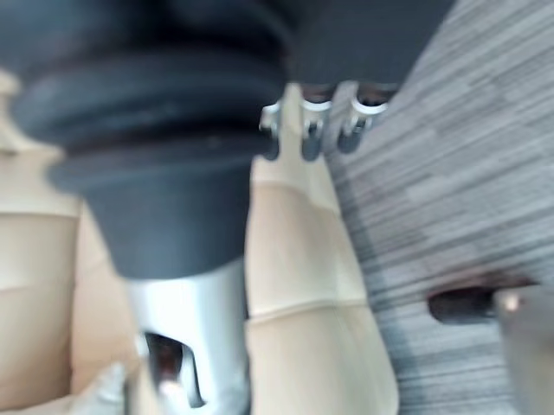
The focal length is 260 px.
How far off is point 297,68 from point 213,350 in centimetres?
8.2

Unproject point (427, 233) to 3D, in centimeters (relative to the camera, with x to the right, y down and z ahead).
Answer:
(35.5, 3.8, 58.9)

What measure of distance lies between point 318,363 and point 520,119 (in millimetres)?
645

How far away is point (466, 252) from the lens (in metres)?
0.539

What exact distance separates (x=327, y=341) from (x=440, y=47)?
78.7 cm

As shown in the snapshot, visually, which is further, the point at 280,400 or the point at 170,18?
the point at 280,400

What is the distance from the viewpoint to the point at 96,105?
0.049 metres

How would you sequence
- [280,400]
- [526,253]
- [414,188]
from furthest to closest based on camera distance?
[414,188], [526,253], [280,400]

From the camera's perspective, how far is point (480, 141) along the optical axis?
0.570 m

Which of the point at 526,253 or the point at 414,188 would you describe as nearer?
the point at 526,253

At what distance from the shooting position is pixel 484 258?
51.8 cm

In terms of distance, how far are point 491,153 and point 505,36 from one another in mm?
298

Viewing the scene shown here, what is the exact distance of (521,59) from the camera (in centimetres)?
56.4

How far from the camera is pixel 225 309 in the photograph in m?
0.070

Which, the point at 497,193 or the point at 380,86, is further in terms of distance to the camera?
the point at 497,193

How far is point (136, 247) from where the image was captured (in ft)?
0.208

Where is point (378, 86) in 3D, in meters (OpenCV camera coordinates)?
(0.037, -0.044, 0.089)

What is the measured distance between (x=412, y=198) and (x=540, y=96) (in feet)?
1.039

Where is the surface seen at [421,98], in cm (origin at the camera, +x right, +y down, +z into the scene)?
(39.0, -30.7, 67.3)

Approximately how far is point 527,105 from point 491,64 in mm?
137

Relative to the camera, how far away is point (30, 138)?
0.184 ft

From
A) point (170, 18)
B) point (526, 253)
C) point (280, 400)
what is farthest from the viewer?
point (526, 253)

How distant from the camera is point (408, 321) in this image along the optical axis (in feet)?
1.900
